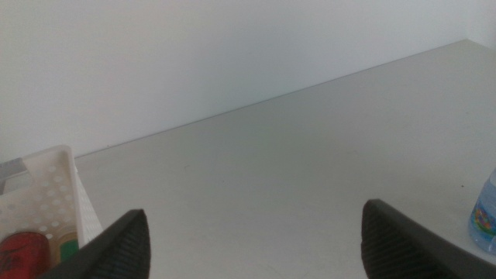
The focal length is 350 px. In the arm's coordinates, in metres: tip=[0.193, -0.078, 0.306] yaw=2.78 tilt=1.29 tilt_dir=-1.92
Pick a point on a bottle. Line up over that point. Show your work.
Bottle: pixel (483, 216)
Spot straight below the gripper: below the picture
Gap right in the picture ≈ 0.242 m
Gap up in the picture ≈ 0.181 m
Picture right, in the arm's axes = (cos(yaw), sin(yaw)) = (cos(2.78), sin(2.78)) = (-0.935, 0.354)
Picture up, in the arm's axes = (-sin(yaw), cos(yaw)) = (-0.354, -0.935)
Move = gap right × picture right + gap up × picture up = 0.242 × (-0.935, 0.354) + 0.181 × (-0.354, -0.935) = (-0.290, -0.084) m
New position = tip + move = (0.193, -0.078) + (-0.290, -0.084) = (-0.097, -0.162) m
Length of the move = √((-0.290)² + (-0.084)²) = 0.302 m
Lined up before the move (within 0.02 m)? 0.302 ≥ 0.02, so no
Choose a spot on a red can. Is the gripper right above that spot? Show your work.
Red can: pixel (25, 248)
Spot straight below the gripper: below the picture
Gap right in the picture ≈ -0.287 m
Gap up in the picture ≈ 0.181 m
Picture right, in the arm's axes = (cos(yaw), sin(yaw)) = (cos(2.78), sin(2.78)) = (-0.935, 0.354)
Picture up, in the arm's axes = (-sin(yaw), cos(yaw)) = (-0.354, -0.935)
Move = gap right × picture right + gap up × picture up = -0.287 × (-0.935, 0.354) + 0.181 × (-0.354, -0.935) = (0.204, -0.271) m
New position = tip + move = (0.193, -0.078) + (0.204, -0.271) = (0.397, -0.349) m
Length of the move = √(0.204² + (-0.271)²) = 0.339 m
Lined up (within 0.02 m)? 0.339 ≥ 0.02, so no
